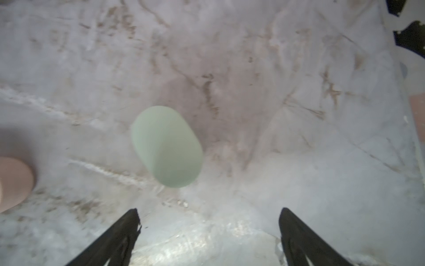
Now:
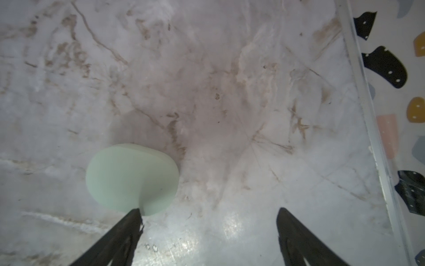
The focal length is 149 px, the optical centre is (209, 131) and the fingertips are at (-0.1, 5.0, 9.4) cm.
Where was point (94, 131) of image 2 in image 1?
[135, 88]
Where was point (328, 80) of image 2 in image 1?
[362, 47]
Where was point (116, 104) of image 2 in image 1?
[157, 64]
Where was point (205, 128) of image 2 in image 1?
[238, 89]
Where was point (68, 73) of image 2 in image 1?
[116, 34]
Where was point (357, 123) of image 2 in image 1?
[392, 92]
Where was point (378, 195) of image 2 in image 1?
[414, 168]
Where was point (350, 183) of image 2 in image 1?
[384, 154]
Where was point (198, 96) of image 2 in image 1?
[232, 58]
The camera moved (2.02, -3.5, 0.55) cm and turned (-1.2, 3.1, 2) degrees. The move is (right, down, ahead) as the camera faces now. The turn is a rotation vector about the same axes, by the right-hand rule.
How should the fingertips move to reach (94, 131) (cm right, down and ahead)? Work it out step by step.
Same point in image 1: (135, 88)
Lens distortion: small
Corrected for the turn = (135, 88) rotated by (1.2, -3.1, -2) degrees = (123, 86)
Disparity in y = 86 − 131 = -45 px
Pixels from centre = 86 − 131 = -45 px
Depth = (focal length × move down − pixels from centre × move ahead) / disparity = (149 × (-3.5) − (-45) × 0.55) / (-45) = (-521.5 − (-24.75)) / (-45) = -496.75 / (-45) = 11.0 cm
Right of the camera = (x − centre x) × depth / focal length = (94 − 209) × 11.0 / 149 = -8.5 cm
Down from the camera = (y − centre y) × depth / focal length = (131 − 131) × 11.0 / 149 = 0.0 cm
Offset = (right, down, depth) − fingertips = (-8.5, 0.0, 11.0) − (-0.1, 5.0, 9.4) = (-8.4, -5.0, 1.6) cm
Between the fingers? no
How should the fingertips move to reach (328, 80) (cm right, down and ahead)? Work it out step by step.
Same point in image 1: (362, 47)
Lens distortion: small
Corrected for the turn = (362, 47) rotated by (1.2, -3.1, -2) degrees = (345, 42)
Disparity in y = 42 − 80 = -38 px
Pixels from centre = 42 − 131 = -89 px
Depth = (focal length × move down − pixels from centre × move ahead) / disparity = (149 × (-3.5) − (-89) × 0.55) / (-38) = (-521.5 − (-48.95)) / (-38) = -472.55 / (-38) = 12.4 cm
Right of the camera ≈ 10.0 cm
Down from the camera ≈ -4.0 cm
Offset = (right, down, depth) − fingertips = (10.0, -4.0, 12.4) − (-0.1, 5.0, 9.4) = (10.1, -9.0, 3.0) cm
Between the fingers? no
